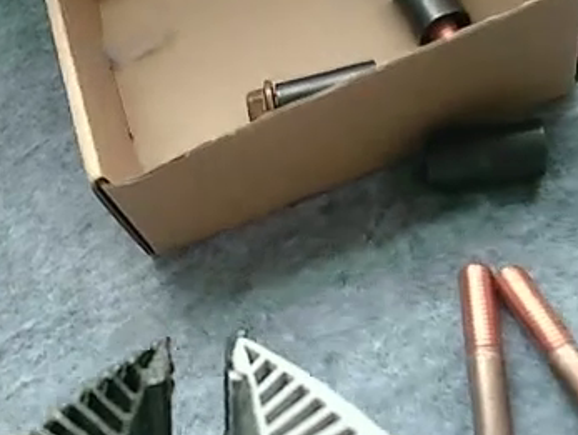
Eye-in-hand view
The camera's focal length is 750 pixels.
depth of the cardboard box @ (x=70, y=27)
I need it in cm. 25.4
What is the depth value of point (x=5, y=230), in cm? 27.6
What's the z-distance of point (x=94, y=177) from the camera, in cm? 21.1
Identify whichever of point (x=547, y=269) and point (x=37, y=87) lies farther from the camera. point (x=37, y=87)
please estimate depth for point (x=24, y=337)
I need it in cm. 25.0
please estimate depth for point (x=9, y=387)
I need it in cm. 24.2
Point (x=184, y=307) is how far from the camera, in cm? 24.3
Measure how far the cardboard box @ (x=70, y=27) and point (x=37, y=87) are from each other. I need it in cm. 6.6
